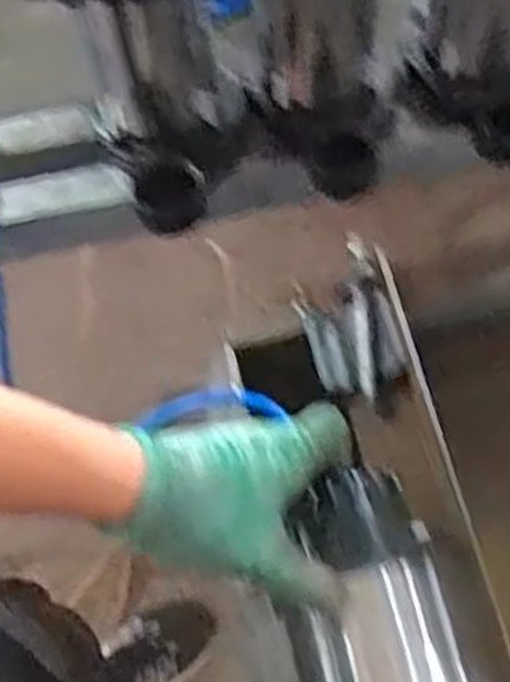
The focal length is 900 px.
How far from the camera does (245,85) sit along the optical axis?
2.446ft

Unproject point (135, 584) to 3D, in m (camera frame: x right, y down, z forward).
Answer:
(-0.180, 0.371, 1.398)

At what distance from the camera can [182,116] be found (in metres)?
0.718

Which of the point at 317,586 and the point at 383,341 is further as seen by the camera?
the point at 383,341

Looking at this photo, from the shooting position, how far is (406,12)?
76.6 centimetres

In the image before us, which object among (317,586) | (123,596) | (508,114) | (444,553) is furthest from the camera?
(123,596)

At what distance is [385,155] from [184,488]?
0.385 metres

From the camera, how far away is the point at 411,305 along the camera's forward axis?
29.08 inches

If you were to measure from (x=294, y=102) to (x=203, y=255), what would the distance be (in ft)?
2.000

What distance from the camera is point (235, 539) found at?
46.7cm

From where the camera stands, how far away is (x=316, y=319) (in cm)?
66.5

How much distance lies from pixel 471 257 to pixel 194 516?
1.195 ft

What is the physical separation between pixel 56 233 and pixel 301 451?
0.339 m

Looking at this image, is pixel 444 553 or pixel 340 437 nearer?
pixel 340 437

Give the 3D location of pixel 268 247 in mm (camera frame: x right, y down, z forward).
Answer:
(21, -139, 1334)

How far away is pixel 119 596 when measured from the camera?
1391mm

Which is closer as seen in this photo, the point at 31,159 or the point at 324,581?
the point at 324,581

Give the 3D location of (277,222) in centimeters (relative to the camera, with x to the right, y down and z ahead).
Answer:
(3.4, -17.1, 131.1)

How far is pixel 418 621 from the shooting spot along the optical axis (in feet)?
1.645

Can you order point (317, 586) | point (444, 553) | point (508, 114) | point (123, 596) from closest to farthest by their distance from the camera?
1. point (317, 586)
2. point (444, 553)
3. point (508, 114)
4. point (123, 596)

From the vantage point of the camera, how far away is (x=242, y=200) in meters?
0.747

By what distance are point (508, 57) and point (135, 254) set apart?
0.742m

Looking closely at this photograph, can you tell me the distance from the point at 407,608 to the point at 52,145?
484 millimetres
